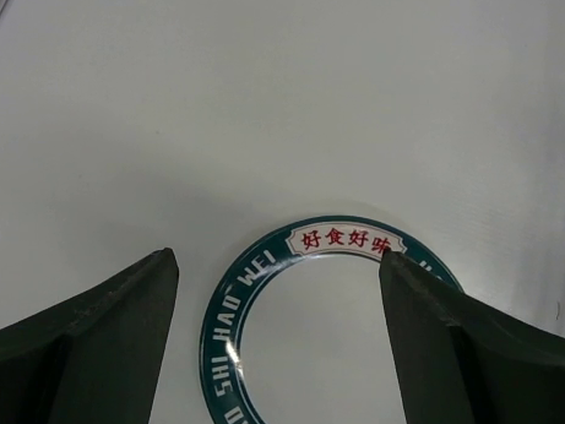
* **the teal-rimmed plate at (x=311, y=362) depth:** 31.4 centimetres
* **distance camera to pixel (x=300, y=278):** 32.5 centimetres
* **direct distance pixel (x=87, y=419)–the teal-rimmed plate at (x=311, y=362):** 24.0 centimetres
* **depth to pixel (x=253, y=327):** 32.3 centimetres
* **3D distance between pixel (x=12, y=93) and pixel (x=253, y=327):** 26.3 centimetres
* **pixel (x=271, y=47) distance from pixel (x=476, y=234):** 19.9 centimetres
